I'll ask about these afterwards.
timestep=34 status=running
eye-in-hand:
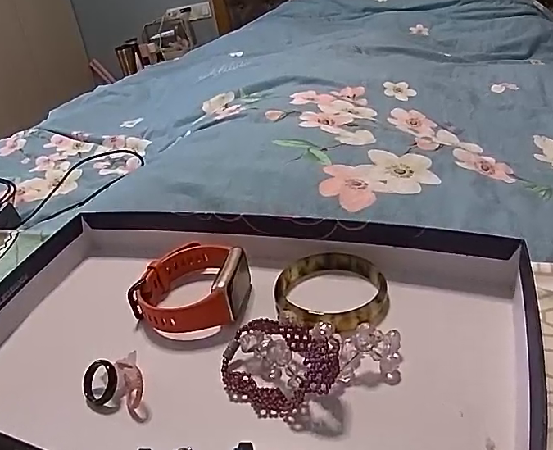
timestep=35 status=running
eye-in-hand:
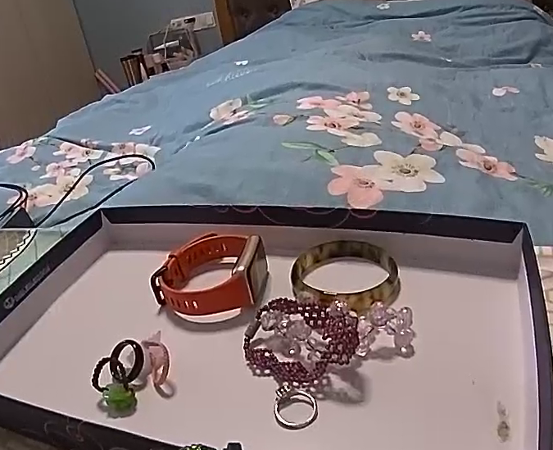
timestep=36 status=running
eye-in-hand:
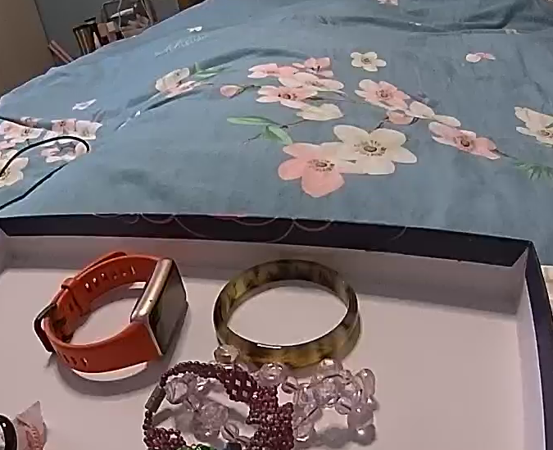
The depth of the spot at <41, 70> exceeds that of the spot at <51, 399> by 243 cm.
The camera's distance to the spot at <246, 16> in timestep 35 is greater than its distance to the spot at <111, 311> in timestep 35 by 199 cm.
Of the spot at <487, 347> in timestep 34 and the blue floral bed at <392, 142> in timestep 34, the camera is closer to the spot at <487, 347> in timestep 34.
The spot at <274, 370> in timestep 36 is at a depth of 17 cm.
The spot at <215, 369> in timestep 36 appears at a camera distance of 18 cm.
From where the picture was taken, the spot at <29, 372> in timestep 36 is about 20 cm away.
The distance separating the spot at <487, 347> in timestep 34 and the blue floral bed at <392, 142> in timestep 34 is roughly 45 cm.
